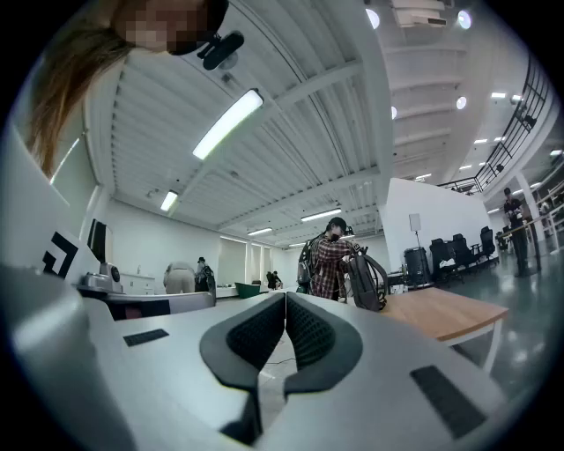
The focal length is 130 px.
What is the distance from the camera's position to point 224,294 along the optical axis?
4666mm

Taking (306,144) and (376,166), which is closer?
(306,144)

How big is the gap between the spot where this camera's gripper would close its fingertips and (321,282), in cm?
113.1

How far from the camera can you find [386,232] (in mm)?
3189

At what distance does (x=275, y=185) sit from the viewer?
2943mm

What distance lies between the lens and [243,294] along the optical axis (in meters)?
4.99

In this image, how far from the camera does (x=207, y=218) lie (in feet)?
14.45

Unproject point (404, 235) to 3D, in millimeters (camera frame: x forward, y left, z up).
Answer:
(2941, -3230, -237)

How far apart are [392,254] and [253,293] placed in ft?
17.00

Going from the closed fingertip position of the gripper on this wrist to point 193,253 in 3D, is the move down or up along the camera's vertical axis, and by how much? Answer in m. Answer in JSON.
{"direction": "down", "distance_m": 0.907}

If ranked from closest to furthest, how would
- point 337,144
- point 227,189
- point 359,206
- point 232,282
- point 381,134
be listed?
point 381,134 < point 337,144 < point 227,189 < point 359,206 < point 232,282

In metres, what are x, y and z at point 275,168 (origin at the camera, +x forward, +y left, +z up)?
(2.449, 0.207, 1.130)

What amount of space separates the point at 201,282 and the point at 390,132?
546.5cm

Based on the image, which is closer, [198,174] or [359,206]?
[198,174]

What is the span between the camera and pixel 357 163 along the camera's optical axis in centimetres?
228.4

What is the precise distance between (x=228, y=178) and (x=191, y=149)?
0.95m

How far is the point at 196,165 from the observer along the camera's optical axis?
214.0cm

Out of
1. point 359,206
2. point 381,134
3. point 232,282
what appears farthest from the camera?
point 232,282

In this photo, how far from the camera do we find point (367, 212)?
12.977ft

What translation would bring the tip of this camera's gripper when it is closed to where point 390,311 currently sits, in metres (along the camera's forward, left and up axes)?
(0.565, -0.717, -0.521)

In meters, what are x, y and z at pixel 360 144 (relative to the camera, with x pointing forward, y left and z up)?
(1.864, -1.264, 1.405)

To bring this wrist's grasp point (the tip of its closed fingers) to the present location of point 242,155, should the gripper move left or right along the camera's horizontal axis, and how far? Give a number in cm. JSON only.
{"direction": "left", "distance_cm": 74.8}

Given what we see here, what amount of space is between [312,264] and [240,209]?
3.31 meters

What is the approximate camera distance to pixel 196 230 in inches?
175.44

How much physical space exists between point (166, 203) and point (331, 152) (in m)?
3.79

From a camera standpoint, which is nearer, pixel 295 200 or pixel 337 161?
pixel 337 161

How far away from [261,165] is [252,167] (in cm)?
19.0
